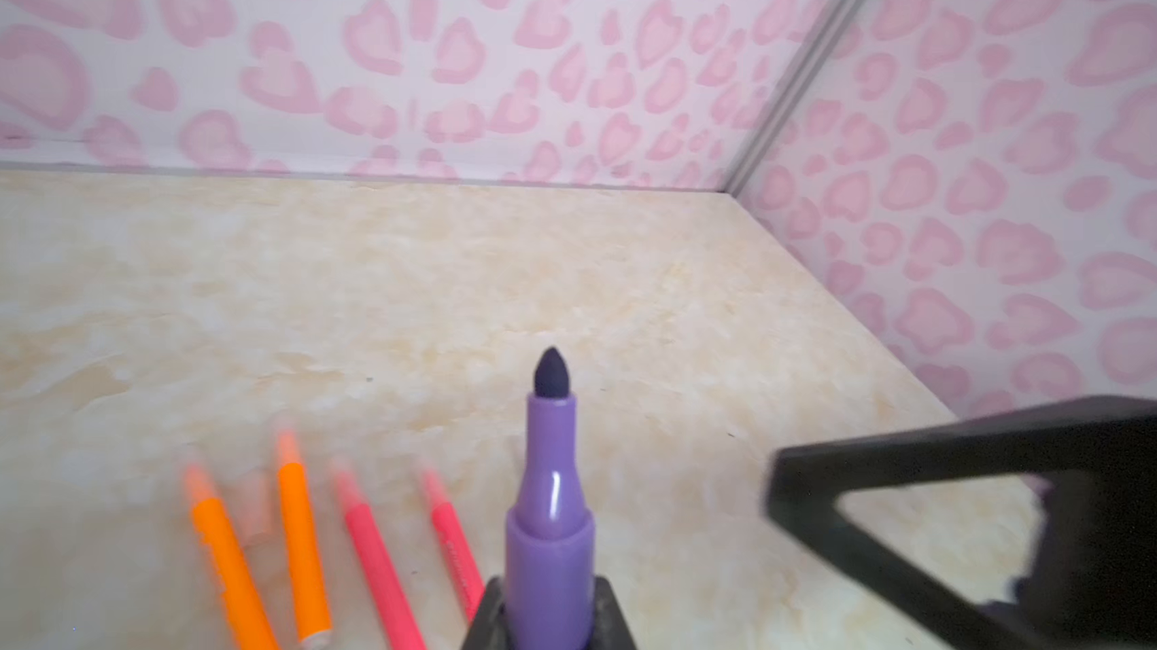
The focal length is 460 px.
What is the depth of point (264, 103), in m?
0.447
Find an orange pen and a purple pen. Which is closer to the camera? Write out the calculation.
Orange pen: at (251, 630), depth ≈ 22.3 cm
Purple pen: at (550, 520), depth ≈ 7.0 cm
Compare the depths: 7.0 < 22.3
Closer to the camera: purple pen
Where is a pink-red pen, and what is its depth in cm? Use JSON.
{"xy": [374, 557], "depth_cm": 26.2}
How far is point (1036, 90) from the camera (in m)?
0.535
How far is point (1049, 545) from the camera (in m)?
0.100
